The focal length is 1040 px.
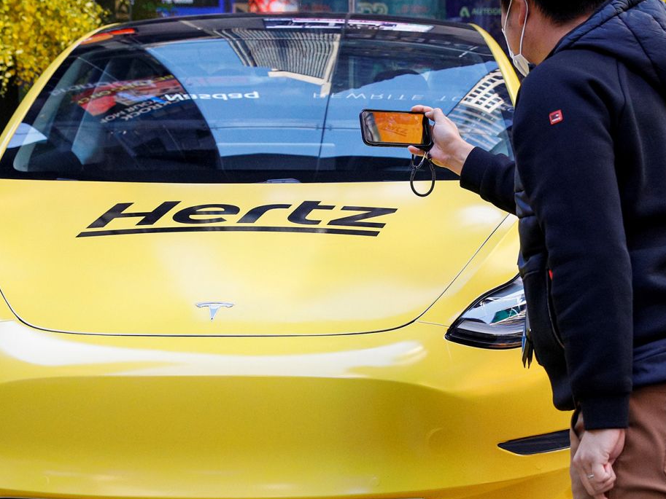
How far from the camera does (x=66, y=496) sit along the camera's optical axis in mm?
2027

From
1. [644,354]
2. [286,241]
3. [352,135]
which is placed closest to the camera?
[644,354]

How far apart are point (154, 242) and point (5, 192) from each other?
615 millimetres

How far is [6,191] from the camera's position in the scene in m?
2.80

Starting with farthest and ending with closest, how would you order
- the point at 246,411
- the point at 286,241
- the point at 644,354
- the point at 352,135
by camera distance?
the point at 352,135 → the point at 286,241 → the point at 246,411 → the point at 644,354

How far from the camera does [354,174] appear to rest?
2879 millimetres

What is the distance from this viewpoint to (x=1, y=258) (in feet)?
7.82

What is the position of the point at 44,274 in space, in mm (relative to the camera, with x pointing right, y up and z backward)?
(-650, -57, -2310)

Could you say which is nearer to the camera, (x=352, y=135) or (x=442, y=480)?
(x=442, y=480)

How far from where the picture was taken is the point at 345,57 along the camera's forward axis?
3.37 m

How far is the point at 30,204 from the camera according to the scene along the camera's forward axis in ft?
8.76

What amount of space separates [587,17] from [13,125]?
211 cm

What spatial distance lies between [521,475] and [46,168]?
1662mm

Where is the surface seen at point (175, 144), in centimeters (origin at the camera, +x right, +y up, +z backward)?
(-47, 31, -307)

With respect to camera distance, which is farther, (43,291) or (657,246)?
(43,291)

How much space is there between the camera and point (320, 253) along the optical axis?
2.38 metres

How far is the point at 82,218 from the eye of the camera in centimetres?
256

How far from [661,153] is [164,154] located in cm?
182

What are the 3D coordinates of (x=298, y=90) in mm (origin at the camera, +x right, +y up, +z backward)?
(-108, 497, -3249)

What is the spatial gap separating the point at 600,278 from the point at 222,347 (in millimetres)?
899

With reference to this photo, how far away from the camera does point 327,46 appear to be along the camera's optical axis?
3425mm

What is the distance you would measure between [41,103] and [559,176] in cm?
228
